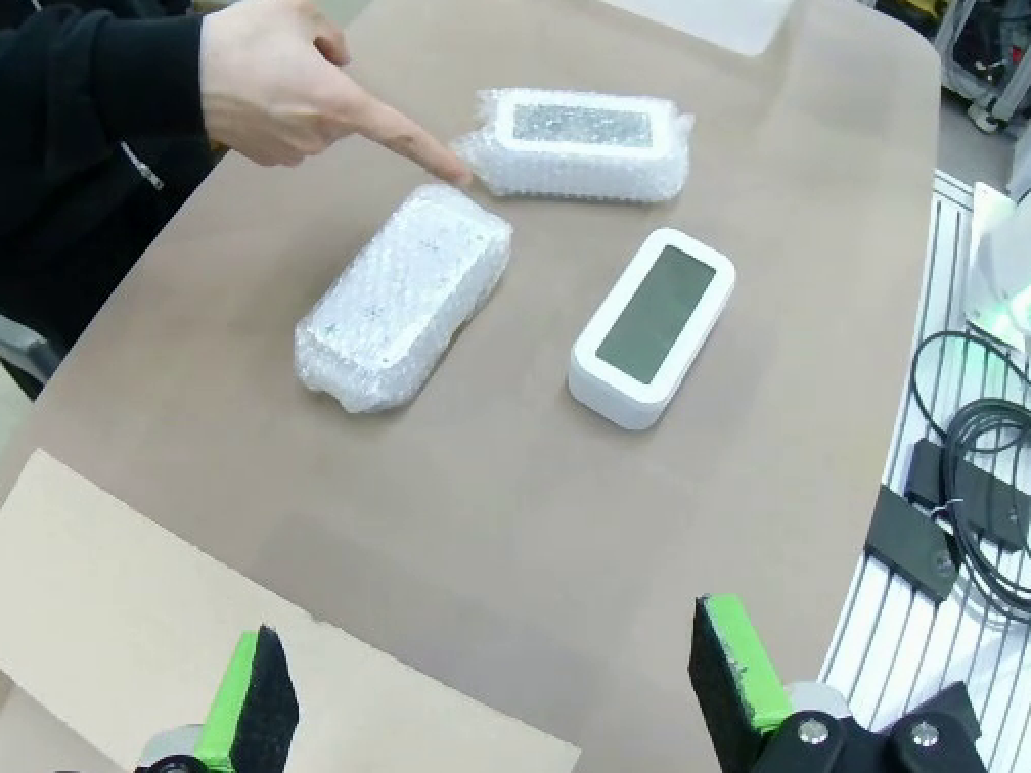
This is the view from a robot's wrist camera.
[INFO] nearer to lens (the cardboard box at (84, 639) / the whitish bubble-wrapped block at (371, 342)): the cardboard box
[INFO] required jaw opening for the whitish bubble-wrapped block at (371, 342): 8.4 cm
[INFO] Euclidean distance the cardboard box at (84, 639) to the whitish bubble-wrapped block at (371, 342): 25.1 cm
